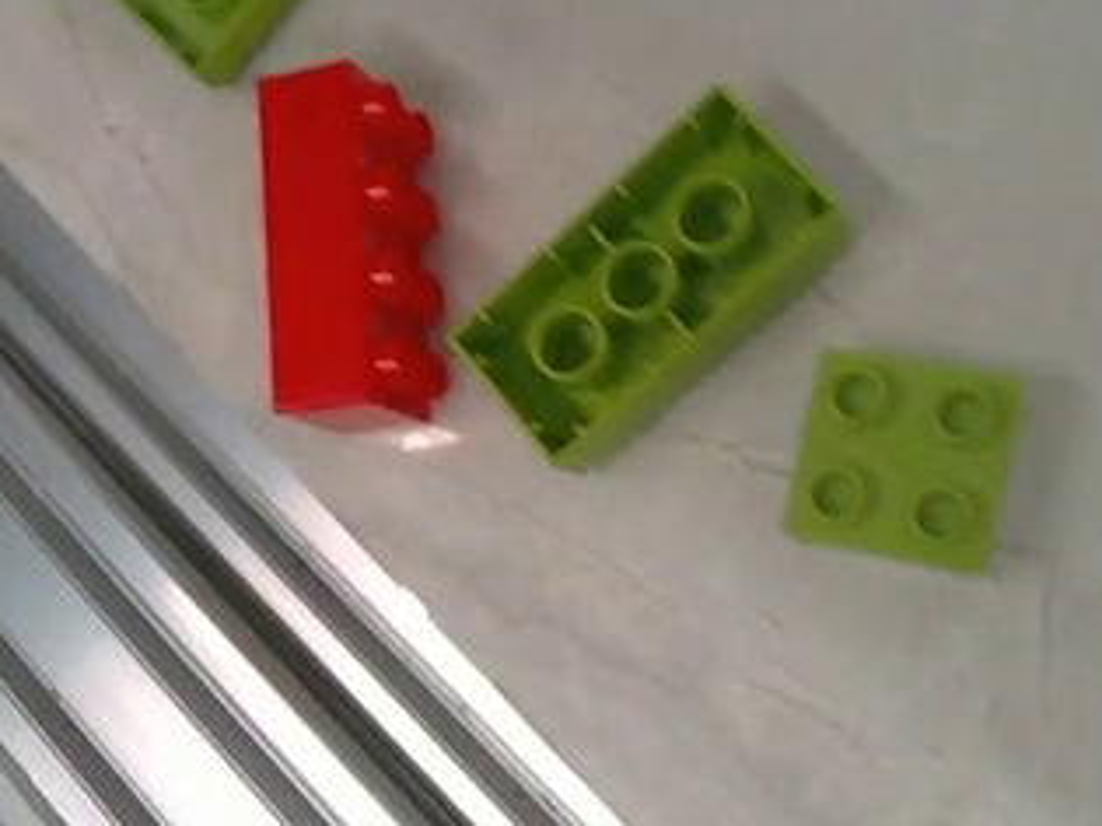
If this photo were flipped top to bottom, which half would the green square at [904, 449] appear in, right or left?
right
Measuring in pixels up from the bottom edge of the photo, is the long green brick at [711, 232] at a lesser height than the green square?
no
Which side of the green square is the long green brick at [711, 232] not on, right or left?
right
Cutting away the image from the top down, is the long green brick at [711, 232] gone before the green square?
yes
